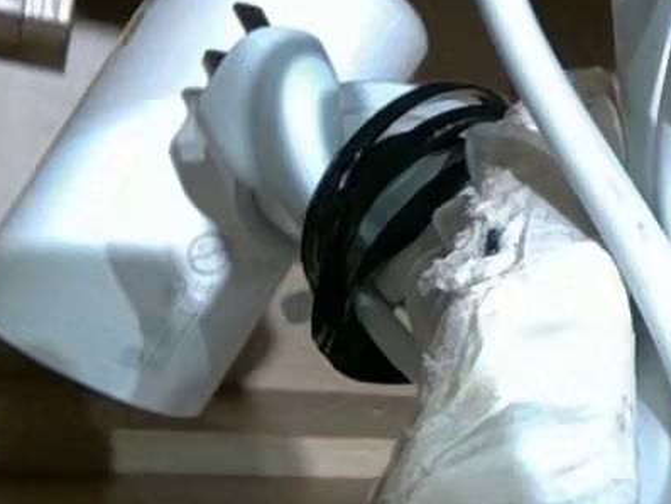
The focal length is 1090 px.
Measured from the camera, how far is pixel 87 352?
31.8 centimetres

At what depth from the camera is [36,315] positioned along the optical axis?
0.32m

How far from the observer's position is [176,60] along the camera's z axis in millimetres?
318

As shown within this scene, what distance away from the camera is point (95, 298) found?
315 millimetres

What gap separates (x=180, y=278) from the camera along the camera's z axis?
12.37 inches
